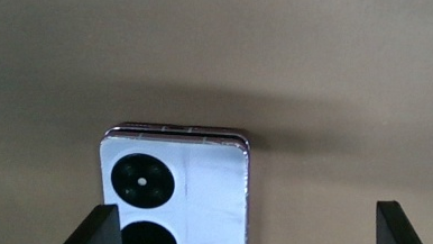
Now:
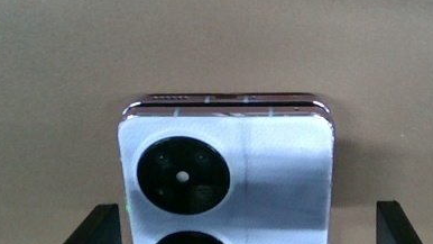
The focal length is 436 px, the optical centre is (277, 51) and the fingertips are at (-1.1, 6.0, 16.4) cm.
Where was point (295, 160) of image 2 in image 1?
[220, 175]
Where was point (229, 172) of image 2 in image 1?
[174, 180]
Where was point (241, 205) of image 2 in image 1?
[183, 205]
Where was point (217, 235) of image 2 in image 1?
[165, 225]
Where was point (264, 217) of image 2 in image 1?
[198, 215]
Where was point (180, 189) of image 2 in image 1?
[140, 190]
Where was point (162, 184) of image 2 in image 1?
[127, 186]
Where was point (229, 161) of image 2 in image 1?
[174, 173]
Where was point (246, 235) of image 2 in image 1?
[186, 227]
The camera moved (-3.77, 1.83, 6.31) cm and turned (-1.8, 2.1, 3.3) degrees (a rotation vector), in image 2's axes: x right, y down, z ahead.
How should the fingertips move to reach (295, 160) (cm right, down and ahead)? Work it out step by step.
Match in image 1: (220, 175)
Lens distortion: small
Corrected for the turn = (220, 175) rotated by (1.8, -2.1, -3.3) degrees = (211, 164)
Shift in x = 211 - 295 = -84 px
Pixels from centre = 211 - 277 = -66 px
Depth = (focal length * move right - pixels from centre * move ahead) / shift = (436 * (-3.77) - (-66) * 6.31) / (-84) = (-1643.72 - (-416.46)) / (-84) = -1227.26 / (-84) = 14.6 cm
Right of the camera = (x - centre x) * depth / focal length = (295 - 277) * 14.6 / 436 = 0.6 cm
Down from the camera = (y - centre y) * depth / focal length = (160 - 51) * 14.6 / 436 = 3.6 cm
From the fingertips = (right, down, depth) - fingertips = (0.6, 3.6, 14.6) - (-1.1, 6.0, 16.4) = (1.7, -2.4, -1.8) cm
Between the fingers? no
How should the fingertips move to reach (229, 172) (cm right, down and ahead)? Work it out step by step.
Match in image 1: (174, 180)
Lens distortion: small
Corrected for the turn = (174, 180) rotated by (1.8, -2.1, -3.3) degrees = (165, 172)
Shift in x = 165 - 229 = -64 px
Pixels from centre = 165 - 277 = -112 px
Depth = (focal length * move right - pixels from centre * move ahead) / shift = (436 * (-3.77) - (-112) * 6.31) / (-64) = (-1643.72 - (-706.72)) / (-64) = -937 / (-64) = 14.6 cm
Right of the camera = (x - centre x) * depth / focal length = (229 - 277) * 14.6 / 436 = -1.6 cm
Down from the camera = (y - centre y) * depth / focal length = (172 - 51) * 14.6 / 436 = 4.1 cm
From the fingertips = (right, down, depth) - fingertips = (-1.6, 4.1, 14.6) - (-1.1, 6.0, 16.4) = (-0.5, -1.9, -1.8) cm
Between the fingers? no
